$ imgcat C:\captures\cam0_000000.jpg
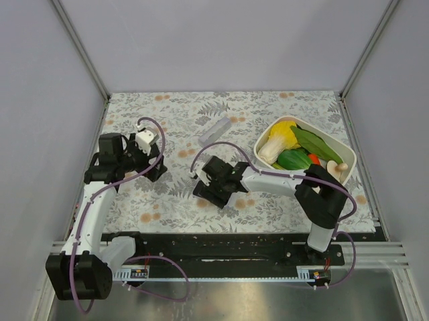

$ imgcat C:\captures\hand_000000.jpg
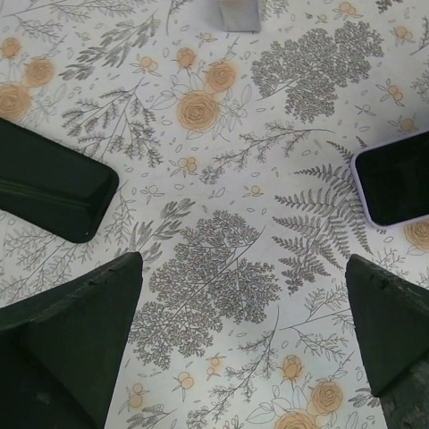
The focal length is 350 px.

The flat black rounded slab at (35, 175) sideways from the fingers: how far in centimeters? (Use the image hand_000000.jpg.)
19.1 centimetres left
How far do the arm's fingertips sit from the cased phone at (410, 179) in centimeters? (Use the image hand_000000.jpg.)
22.4 centimetres
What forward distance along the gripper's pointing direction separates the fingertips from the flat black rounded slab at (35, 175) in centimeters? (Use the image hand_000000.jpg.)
15.0 centimetres
